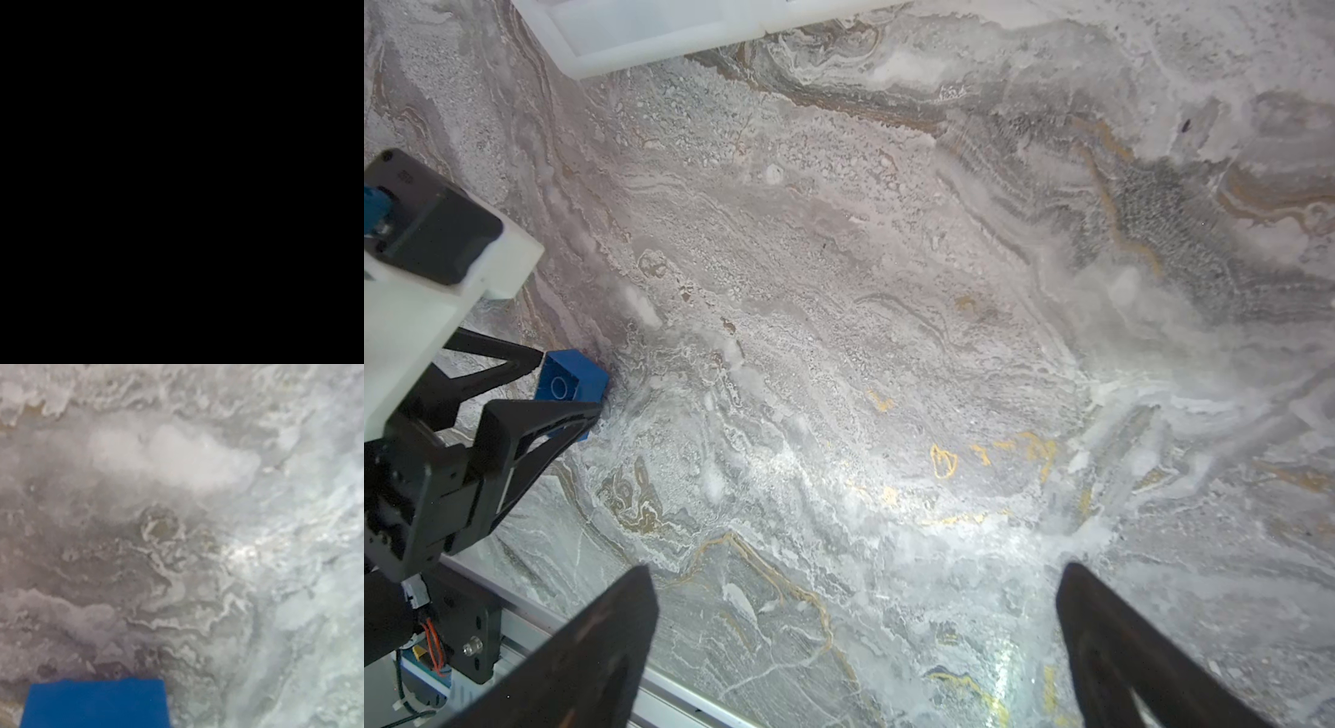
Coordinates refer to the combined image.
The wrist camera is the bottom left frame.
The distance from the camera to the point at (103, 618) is 96 mm.
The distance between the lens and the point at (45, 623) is 94 mm.
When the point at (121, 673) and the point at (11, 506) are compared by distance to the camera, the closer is the point at (11, 506).
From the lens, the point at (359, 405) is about 86 mm away.
